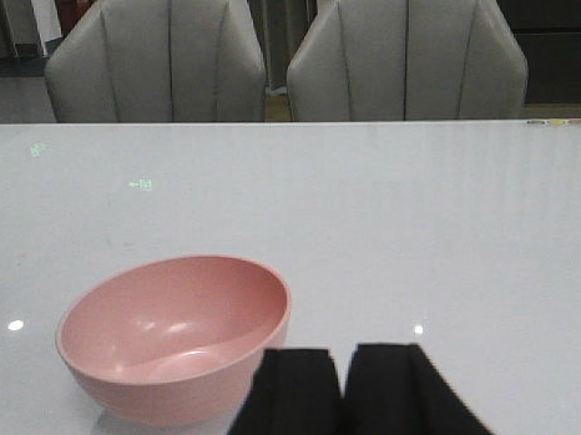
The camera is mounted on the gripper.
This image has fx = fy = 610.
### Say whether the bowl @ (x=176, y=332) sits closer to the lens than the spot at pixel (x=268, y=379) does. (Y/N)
N.

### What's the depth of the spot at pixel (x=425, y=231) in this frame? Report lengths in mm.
I'd say 570 mm.

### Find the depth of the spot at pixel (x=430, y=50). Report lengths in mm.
Estimated at 1232 mm.

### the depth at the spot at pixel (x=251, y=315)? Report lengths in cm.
Maybe 41.8 cm.

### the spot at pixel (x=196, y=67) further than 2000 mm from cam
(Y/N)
N.

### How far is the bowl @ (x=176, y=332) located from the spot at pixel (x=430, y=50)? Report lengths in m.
They're about 0.980 m apart.

